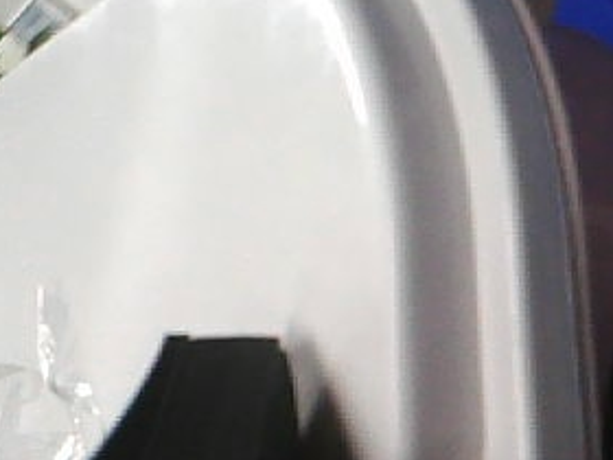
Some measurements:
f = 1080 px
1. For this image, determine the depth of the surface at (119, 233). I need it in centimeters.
Around 16.7 centimetres
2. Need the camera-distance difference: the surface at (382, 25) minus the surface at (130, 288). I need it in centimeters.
Around -4.5 centimetres
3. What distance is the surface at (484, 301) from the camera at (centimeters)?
Around 10.4 centimetres
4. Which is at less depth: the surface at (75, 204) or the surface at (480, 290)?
The surface at (480, 290)
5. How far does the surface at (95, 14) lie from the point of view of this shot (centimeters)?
Around 19.5 centimetres
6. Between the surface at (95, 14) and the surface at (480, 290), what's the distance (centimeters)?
Around 11.4 centimetres
